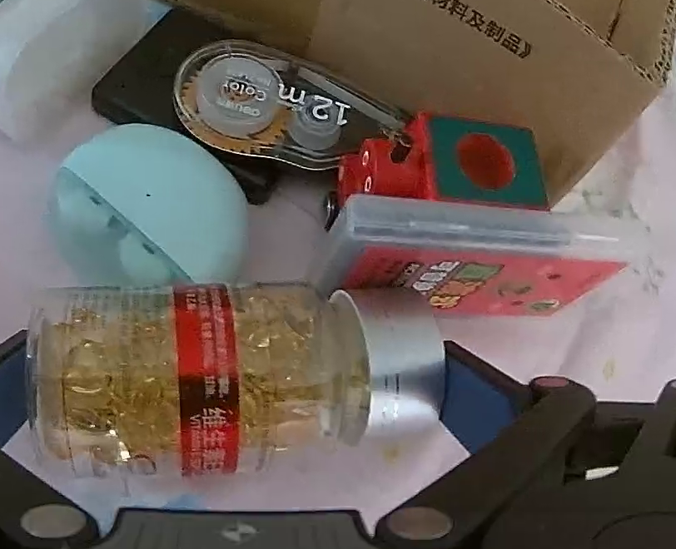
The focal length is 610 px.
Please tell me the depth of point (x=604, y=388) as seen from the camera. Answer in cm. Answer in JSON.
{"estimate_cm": 19.5}
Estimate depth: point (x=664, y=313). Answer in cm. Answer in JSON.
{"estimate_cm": 21.4}
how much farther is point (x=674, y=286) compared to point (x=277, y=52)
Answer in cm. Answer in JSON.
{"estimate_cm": 3.2}
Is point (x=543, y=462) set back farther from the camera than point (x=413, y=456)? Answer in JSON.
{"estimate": false}
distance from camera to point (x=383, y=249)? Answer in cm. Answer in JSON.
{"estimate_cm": 13.9}
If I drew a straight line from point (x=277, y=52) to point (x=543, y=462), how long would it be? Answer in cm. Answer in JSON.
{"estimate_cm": 15.5}
